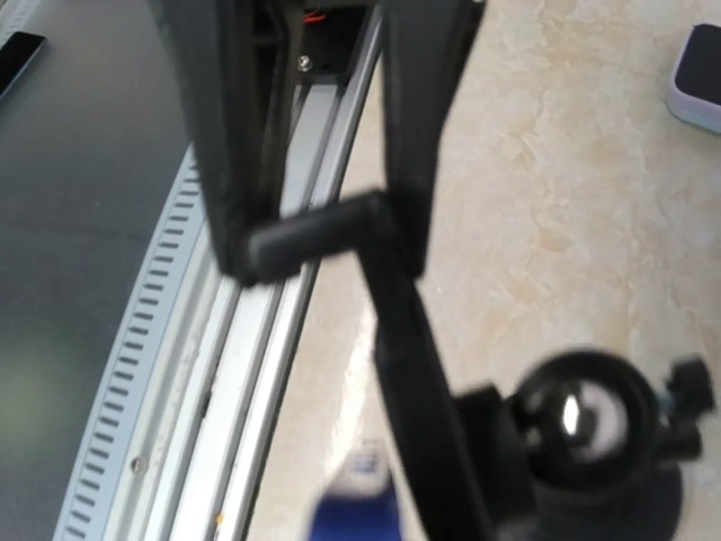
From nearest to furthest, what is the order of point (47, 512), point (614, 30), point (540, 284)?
point (540, 284), point (47, 512), point (614, 30)

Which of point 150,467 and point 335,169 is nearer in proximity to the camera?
point 150,467

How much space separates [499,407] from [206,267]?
0.316 metres

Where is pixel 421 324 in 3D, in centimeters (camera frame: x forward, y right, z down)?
(8.5, 1.0, 0.8)

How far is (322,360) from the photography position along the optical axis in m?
0.339

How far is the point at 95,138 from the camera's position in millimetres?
475

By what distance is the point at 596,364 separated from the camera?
9.6 centimetres

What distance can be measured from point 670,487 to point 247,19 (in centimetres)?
28.3

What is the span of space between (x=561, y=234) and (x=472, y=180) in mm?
67

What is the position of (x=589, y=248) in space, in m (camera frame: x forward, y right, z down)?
(0.321, 0.137, -0.013)

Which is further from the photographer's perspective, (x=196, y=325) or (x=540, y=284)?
(x=196, y=325)

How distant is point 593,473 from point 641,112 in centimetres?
32.9

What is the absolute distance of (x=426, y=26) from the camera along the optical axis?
0.263 ft

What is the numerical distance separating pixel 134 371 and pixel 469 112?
0.287 metres

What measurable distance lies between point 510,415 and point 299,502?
24.2 centimetres

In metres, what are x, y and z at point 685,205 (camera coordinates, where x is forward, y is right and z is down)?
(0.315, 0.198, -0.039)

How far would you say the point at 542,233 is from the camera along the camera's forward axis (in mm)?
333

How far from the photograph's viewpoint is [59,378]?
38.4 centimetres

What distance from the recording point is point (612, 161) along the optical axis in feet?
1.111

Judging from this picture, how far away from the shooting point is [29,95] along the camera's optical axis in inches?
21.07

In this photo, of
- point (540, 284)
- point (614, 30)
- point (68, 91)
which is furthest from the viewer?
point (68, 91)

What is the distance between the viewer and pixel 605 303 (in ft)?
1.005
